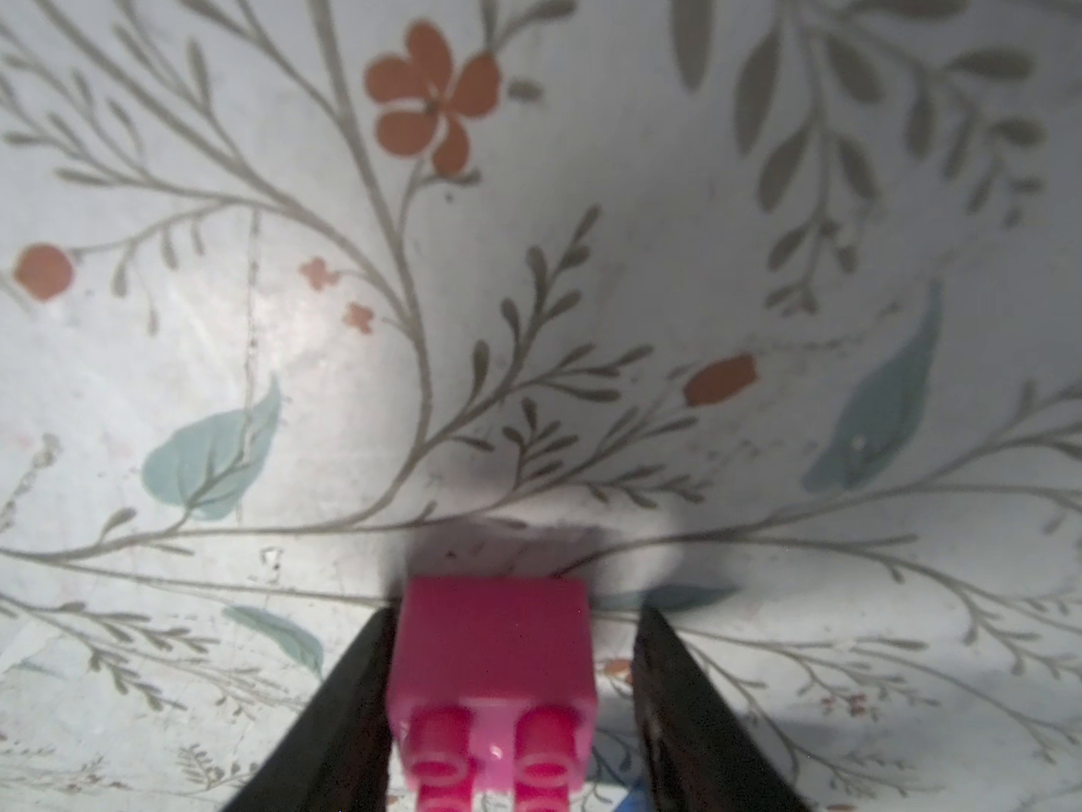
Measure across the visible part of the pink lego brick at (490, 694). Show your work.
Actual span ≈ 3.1 cm
Edges: (387, 694), (596, 694)
Span in pixels = 596 - 387 = 209 px
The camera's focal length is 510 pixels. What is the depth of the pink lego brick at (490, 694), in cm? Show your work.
Depth = focal length * actual span / span in pixels = 510 * 3.1 / 209 = 7.6 cm
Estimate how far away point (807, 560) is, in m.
0.09
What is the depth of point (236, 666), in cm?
10.7
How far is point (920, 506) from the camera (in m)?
0.08
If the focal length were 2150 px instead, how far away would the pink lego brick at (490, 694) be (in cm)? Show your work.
Depth = focal length * actual span / span in pixels = 2150 * 3.1 / 209 = 31.9 cm
